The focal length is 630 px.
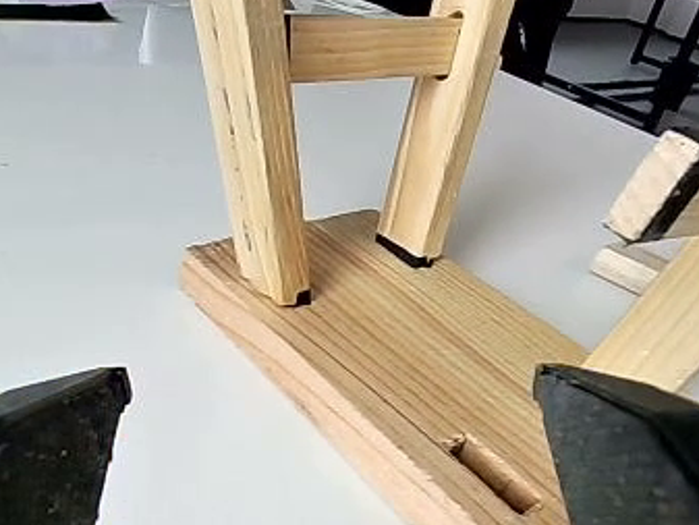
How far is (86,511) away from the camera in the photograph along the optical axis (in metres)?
0.082

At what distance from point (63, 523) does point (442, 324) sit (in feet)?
0.834

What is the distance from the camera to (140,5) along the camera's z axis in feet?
2.703

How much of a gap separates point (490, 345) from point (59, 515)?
0.256 metres

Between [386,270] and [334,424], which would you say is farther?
[386,270]

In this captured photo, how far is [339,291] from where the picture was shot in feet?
1.041

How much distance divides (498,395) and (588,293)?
17.7 cm

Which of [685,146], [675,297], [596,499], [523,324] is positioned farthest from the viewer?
[523,324]

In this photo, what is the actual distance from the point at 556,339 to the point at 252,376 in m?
0.156

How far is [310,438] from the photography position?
0.257m

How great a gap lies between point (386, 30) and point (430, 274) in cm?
13.1

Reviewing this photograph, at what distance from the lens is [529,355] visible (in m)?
0.306

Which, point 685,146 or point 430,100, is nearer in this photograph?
point 685,146

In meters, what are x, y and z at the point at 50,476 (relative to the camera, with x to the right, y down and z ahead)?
(-0.036, 0.026, 0.072)

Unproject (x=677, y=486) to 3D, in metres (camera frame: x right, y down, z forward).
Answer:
(0.033, 0.023, 0.063)

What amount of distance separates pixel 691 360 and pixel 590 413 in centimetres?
19.6

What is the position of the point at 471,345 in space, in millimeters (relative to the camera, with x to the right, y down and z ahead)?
(59, 40, 303)

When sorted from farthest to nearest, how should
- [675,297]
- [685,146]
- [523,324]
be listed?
[523,324]
[675,297]
[685,146]

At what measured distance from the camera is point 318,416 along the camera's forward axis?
0.261 metres

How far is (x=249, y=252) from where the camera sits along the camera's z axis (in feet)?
0.932

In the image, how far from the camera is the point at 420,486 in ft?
0.727

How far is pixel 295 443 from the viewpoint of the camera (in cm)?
25.2
